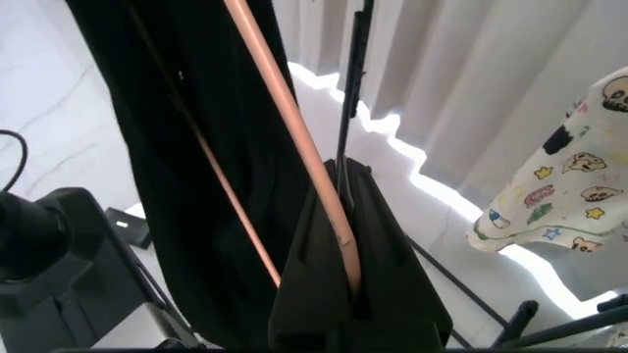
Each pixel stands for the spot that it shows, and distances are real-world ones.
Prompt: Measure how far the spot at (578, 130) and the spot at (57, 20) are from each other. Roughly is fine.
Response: Measured in 3D, the distance from the spot at (578, 130) to the spot at (57, 20) is 2430 millimetres.

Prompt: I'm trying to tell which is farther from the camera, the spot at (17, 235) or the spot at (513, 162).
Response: From the camera's viewpoint, the farther of the spot at (17, 235) and the spot at (513, 162) is the spot at (513, 162).

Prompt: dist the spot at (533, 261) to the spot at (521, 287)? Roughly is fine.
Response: The distance separating the spot at (533, 261) and the spot at (521, 287) is roughly 108 millimetres.

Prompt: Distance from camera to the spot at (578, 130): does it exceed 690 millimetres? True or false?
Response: False.

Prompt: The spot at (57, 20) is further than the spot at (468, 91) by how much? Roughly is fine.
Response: From the camera, the spot at (57, 20) is more distant than the spot at (468, 91) by 784 millimetres.

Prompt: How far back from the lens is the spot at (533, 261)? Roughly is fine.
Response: In this image, the depth of the spot at (533, 261) is roughly 1087 millimetres.

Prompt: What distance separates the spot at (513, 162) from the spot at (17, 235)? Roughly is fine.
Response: Going straight from the spot at (513, 162) to the spot at (17, 235) covers 1174 millimetres.

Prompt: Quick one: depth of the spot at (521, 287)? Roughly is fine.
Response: The spot at (521, 287) lies at roughly 1053 millimetres from the camera.

